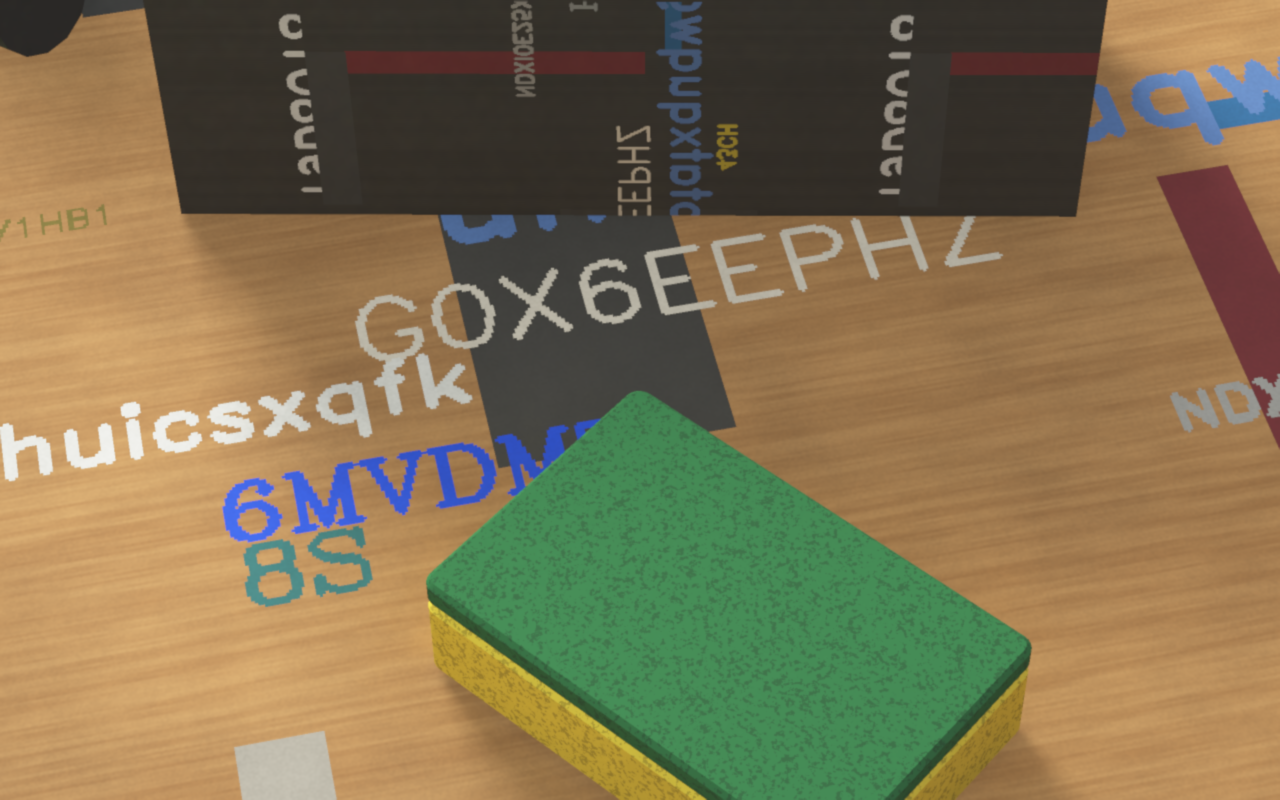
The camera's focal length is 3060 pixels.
Q: How far away from the viewer does the sponge at 719,631 sit?
(A) 0.182 m
(B) 0.104 m
(C) 0.317 m
(D) 0.553 m
A: D
Q: Please report the distance between the lens and the point at 957,725.
(A) 0.073 m
(B) 0.540 m
(C) 0.278 m
(D) 0.143 m
A: B
Q: If you stretched a string from the sponge at 719,631 straight to the point at 373,6, how long would it be?
(A) 0.081 m
(B) 0.149 m
(C) 0.274 m
A: B
Q: Tell me the distance between the camera and the point at 602,422.
(A) 0.584 m
(B) 1.203 m
A: A
Q: Report the point-to-point distance between the point at 341,630 and the point at 407,438.
(A) 0.049 m
(B) 0.026 m
A: A
Q: how about the point at 341,630, is it farther than 1.1 m from the camera
(A) No
(B) Yes
A: A
Q: What is the Euclidean distance between the point at 715,566 and the point at 957,725?
(A) 0.030 m
(B) 0.055 m
A: B
